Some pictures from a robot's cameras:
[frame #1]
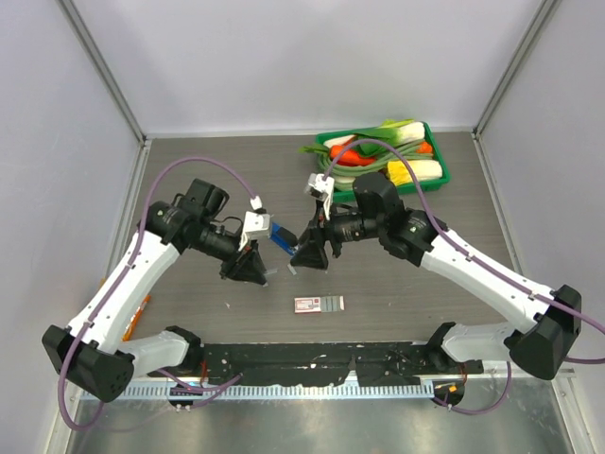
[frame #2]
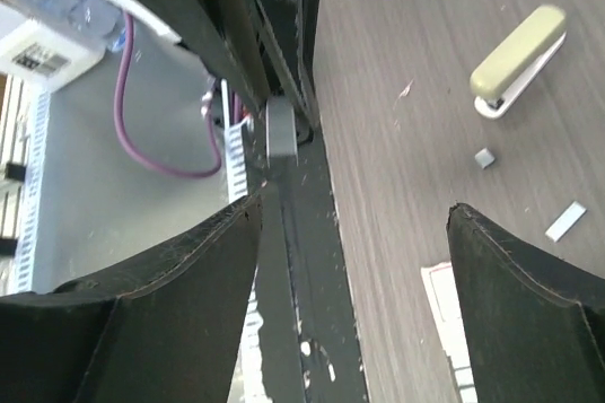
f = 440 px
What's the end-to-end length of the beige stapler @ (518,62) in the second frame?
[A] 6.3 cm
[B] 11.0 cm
B
